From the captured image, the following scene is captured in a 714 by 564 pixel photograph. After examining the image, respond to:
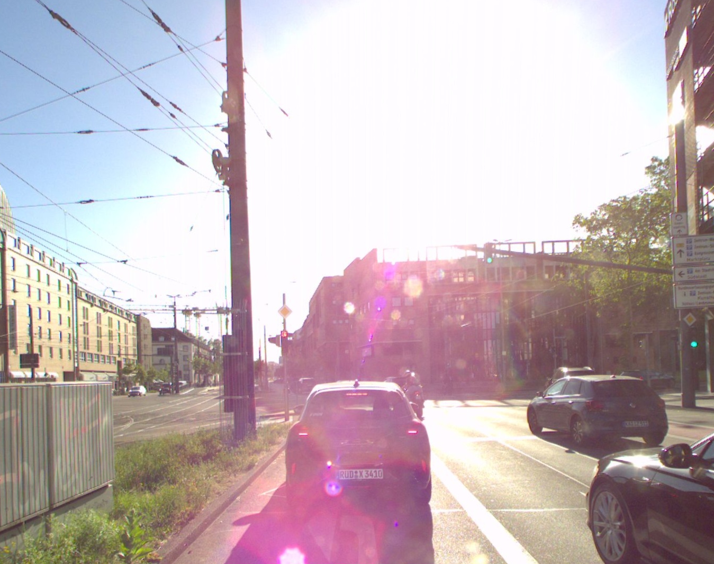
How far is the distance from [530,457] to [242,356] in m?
5.99

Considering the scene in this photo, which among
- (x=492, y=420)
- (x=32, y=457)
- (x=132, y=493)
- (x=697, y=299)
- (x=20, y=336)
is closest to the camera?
(x=32, y=457)

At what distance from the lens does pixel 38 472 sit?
403cm

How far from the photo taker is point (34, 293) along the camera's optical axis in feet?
246

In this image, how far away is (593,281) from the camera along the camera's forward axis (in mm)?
44284

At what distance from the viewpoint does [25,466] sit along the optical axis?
390 cm

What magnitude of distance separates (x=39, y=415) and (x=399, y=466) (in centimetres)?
346

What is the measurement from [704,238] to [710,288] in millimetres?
1990

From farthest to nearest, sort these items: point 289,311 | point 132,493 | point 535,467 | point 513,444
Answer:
point 289,311
point 513,444
point 535,467
point 132,493

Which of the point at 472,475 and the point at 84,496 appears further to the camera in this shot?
the point at 472,475

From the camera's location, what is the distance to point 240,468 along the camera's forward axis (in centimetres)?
745

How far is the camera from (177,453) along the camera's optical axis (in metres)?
9.95

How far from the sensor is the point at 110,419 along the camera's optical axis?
5.42 metres

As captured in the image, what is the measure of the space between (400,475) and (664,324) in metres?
58.8

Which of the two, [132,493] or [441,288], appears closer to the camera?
[132,493]

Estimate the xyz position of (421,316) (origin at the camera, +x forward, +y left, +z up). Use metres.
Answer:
(75.02, -9.39, -5.21)

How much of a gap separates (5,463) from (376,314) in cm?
7209

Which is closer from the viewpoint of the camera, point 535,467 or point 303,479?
point 303,479

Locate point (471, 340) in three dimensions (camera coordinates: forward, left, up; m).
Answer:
(72.12, -16.12, -8.41)

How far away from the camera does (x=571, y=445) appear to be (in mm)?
10108

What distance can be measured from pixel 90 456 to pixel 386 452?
303 centimetres

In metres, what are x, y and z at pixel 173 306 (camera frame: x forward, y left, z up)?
(26.33, 9.34, -1.30)

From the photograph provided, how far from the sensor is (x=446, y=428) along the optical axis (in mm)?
13891
